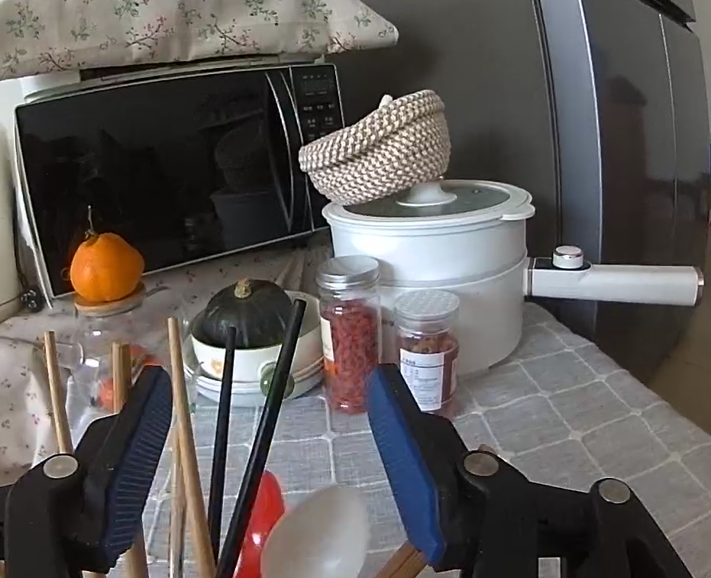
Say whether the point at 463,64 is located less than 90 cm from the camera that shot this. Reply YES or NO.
YES.

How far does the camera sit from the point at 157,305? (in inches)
20.6 in.

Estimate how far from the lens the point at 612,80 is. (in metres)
0.532 m.

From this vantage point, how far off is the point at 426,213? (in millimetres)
468 mm.

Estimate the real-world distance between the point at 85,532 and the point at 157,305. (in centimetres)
50.3 cm.

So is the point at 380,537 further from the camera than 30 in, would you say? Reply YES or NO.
NO.

